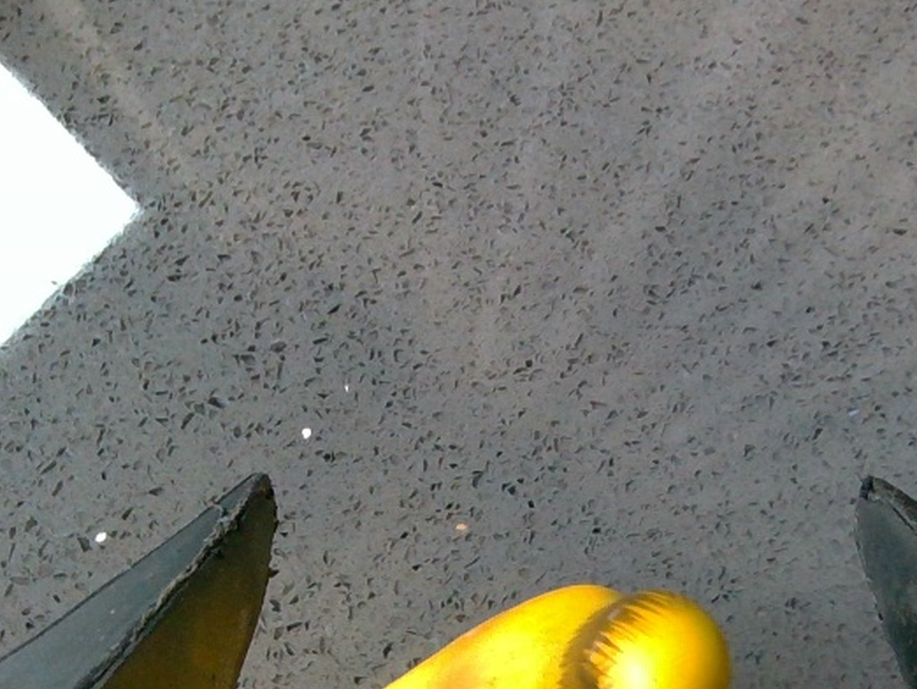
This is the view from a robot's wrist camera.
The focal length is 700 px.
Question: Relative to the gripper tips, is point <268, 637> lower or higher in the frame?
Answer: lower

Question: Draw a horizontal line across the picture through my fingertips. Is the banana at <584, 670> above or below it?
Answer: below

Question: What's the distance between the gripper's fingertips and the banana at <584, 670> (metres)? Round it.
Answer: 0.03 metres

